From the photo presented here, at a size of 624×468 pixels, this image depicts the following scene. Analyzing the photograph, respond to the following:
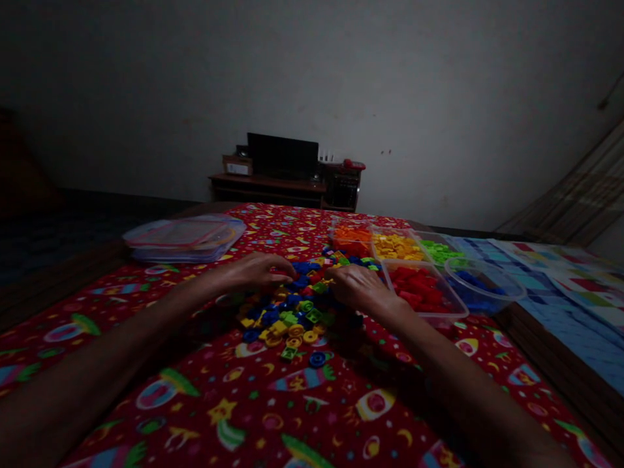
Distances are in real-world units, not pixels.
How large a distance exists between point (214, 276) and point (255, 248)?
0.886ft

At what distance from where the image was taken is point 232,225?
1.913ft

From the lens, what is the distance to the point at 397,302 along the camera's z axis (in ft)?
0.762

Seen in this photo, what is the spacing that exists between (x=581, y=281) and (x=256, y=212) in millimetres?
1794

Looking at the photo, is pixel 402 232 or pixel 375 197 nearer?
pixel 402 232

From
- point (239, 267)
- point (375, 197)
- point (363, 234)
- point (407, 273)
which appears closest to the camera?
point (239, 267)

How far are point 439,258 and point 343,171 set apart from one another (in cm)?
135.0

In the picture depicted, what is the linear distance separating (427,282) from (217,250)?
458 mm

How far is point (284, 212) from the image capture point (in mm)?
813

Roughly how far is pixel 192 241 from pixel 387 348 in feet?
1.509

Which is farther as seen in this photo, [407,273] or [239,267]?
[407,273]

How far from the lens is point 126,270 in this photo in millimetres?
463

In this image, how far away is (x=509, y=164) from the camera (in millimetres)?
1610

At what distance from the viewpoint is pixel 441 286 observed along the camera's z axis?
1.278 ft

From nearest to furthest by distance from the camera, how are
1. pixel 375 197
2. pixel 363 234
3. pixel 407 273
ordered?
pixel 407 273, pixel 363 234, pixel 375 197

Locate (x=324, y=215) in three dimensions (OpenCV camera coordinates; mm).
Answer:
(53, -95, 822)

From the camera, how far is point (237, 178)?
1.541 meters

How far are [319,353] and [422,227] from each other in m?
0.715

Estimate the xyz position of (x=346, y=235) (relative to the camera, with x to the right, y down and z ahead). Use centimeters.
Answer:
(9.2, 0.4, 53.4)

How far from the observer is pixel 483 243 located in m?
1.254

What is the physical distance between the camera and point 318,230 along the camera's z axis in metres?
0.671

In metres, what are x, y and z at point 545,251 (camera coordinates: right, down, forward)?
(1.701, 0.159, 1.183)

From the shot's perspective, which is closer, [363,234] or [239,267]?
[239,267]
